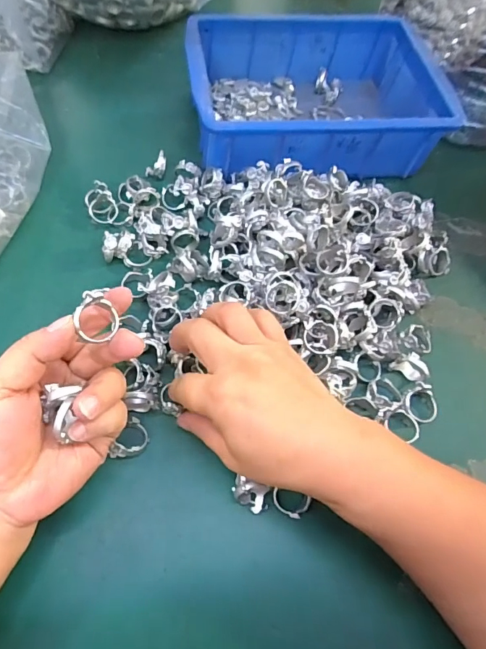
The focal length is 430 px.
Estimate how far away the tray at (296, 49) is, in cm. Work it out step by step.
Edge pixels: (192, 99), (459, 100)
Actual size ≈ 27.7 cm
Size in pixels = √((459 − 192)² + (100 − 99)²) = 267 px
Distance = focal length × actual size / size in pixels = 430 × 27.7 / 267 = 44.6 cm
